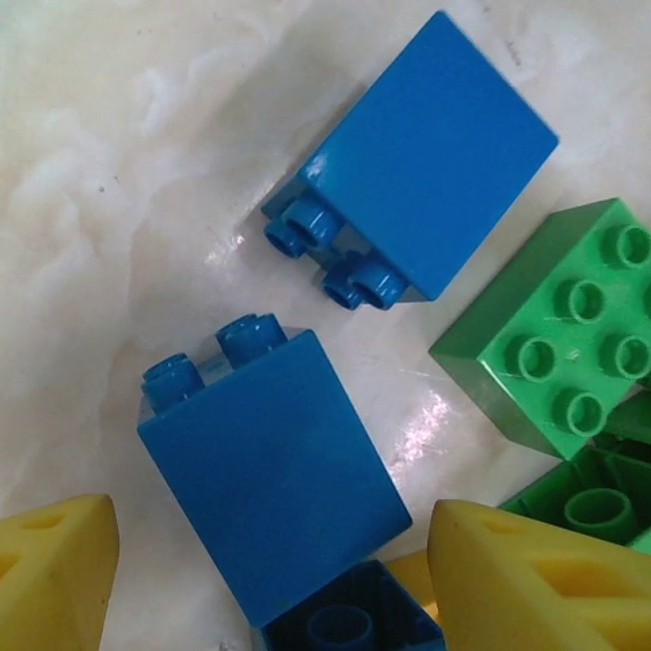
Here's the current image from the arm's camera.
Operator: one word, left or right: which side of the green brick @ x=577, y=326 is the blue lego @ x=257, y=455 on in the picture?
Robot: Left
Operator: Compared with the darker blue brick @ x=353, y=627, is the gripper farther left? Yes or no?
Robot: Yes
Operator: Answer up or down. In the frame, which way is the blue lego @ x=257, y=455 from the green brick @ x=577, y=326?
Robot: Down
Operator: Which way does the green brick @ x=577, y=326 have to go in the picture to reach the darker blue brick @ x=353, y=627? Up or down?
Robot: Down
